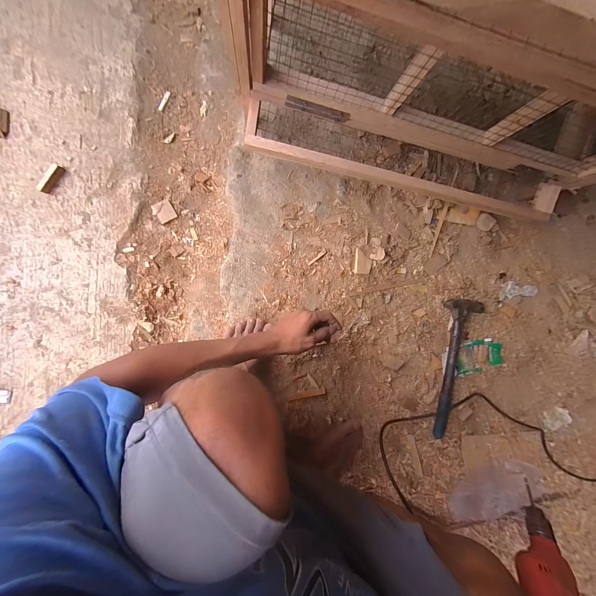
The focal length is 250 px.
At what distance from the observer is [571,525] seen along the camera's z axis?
2.240 feet

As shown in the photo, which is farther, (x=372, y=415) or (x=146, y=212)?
(x=372, y=415)

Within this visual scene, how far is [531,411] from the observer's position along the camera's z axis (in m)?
0.652

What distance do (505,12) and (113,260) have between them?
63.4 centimetres

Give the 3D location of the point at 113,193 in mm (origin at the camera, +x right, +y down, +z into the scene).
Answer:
(-373, -211, 506)

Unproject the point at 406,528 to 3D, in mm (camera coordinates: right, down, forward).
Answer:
(134, 284, 309)

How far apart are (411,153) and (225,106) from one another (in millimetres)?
412

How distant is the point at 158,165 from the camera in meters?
0.517

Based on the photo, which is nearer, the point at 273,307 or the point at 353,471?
the point at 273,307

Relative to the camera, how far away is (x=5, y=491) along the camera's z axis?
0.129 m

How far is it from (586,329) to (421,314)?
1.373 feet

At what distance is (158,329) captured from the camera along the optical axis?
1.768ft

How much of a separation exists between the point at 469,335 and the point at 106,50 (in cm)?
99.1

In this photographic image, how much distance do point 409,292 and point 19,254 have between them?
2.732 ft

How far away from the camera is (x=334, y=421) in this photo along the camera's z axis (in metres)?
0.589

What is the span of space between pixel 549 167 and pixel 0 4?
3.510 feet

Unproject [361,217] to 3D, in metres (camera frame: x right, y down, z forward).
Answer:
(0.146, -0.184, 0.574)

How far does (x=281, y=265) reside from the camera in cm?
54.6

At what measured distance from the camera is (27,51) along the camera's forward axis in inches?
18.80

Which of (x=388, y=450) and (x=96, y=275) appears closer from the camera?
(x=96, y=275)

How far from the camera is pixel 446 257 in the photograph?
59.6 cm
